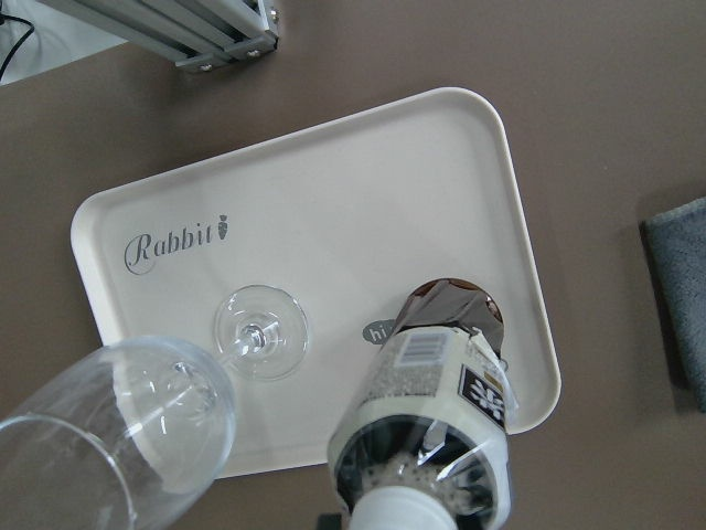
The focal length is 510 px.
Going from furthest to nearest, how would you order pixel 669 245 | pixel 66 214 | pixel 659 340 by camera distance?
pixel 66 214, pixel 659 340, pixel 669 245

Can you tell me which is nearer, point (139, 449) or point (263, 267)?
point (139, 449)

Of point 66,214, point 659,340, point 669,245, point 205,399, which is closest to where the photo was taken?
point 205,399

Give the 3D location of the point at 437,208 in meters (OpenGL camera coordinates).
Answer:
(0.053, 0.035, -0.327)

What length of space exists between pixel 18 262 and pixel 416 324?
1.053ft

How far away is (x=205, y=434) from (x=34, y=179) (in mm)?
274

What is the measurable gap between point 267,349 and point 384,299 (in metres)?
0.091

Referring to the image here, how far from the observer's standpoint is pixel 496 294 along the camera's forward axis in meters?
0.328

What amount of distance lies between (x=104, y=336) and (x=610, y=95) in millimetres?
377

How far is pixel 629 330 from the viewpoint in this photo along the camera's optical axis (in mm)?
318

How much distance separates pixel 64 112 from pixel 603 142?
36.4 centimetres

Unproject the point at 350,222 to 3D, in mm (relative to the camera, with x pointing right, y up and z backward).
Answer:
(-3, 27, -339)

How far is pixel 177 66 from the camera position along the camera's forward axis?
317 mm

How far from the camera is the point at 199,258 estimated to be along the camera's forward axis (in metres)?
0.363

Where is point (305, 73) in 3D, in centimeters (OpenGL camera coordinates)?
(-3.2, 12.3, -33.0)

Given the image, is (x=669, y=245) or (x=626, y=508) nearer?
(x=669, y=245)

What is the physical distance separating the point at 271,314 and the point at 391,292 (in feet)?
0.280

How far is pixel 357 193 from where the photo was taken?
0.335m

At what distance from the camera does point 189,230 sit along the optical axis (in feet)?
1.184

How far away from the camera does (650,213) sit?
305mm

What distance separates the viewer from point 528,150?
0.312 metres

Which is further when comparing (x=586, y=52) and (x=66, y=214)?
(x=66, y=214)

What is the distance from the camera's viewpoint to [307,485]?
14.83 inches
